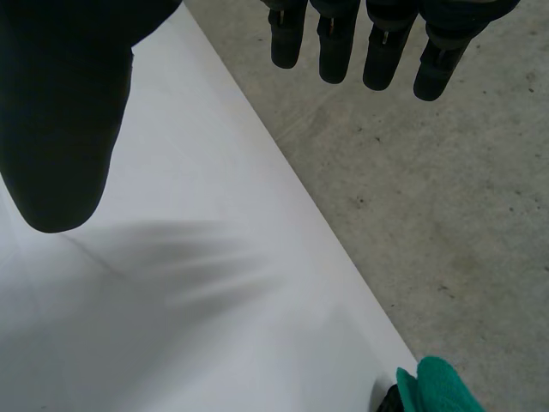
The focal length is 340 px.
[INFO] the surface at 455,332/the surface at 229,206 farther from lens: surface at 455,332
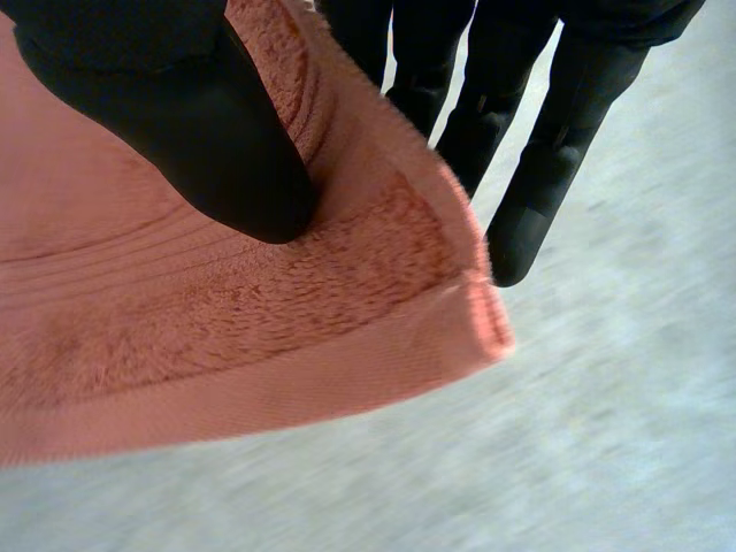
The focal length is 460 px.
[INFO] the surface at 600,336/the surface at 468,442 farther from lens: surface at 600,336
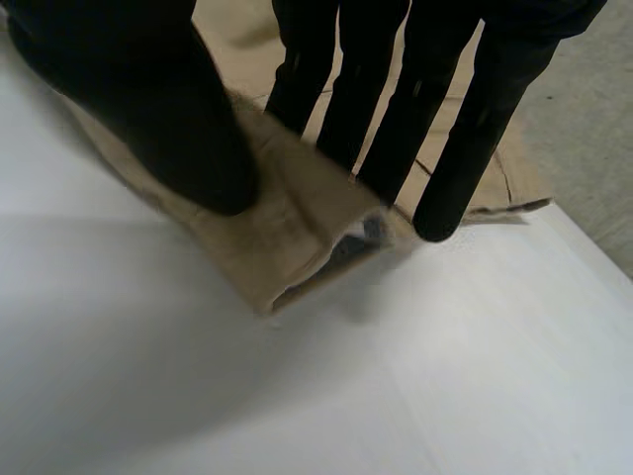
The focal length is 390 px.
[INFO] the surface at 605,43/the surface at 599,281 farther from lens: surface at 605,43
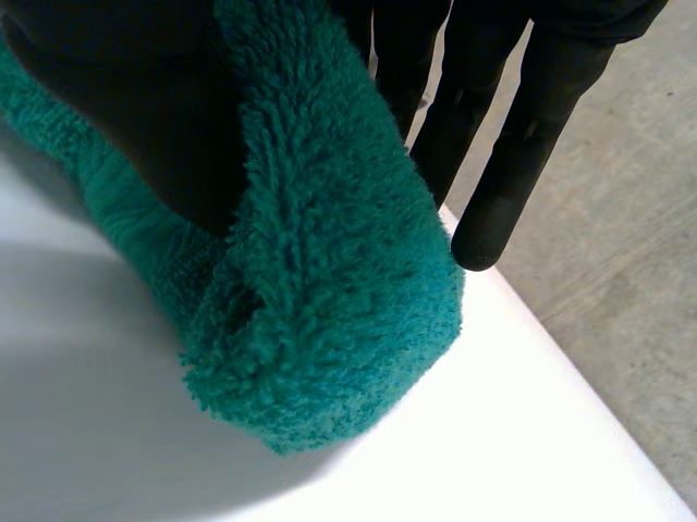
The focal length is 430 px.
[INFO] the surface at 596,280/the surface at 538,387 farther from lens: surface at 596,280
